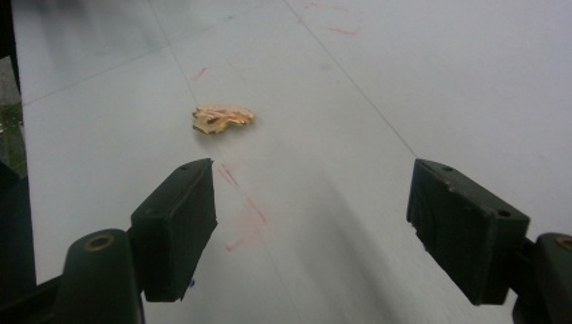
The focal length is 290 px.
| sensor-to-spot at (30, 76) distance | 8.1 inches |
| viewer distance to the spot at (169, 80) | 7.7 inches |
| greater camera distance (the spot at (308, 26), the spot at (431, 245)) | the spot at (308, 26) |
| measured depth of the spot at (207, 267) | 5.5 inches |
| Euclidean distance the spot at (250, 141) to the spot at (308, 26) | 3.9 inches |
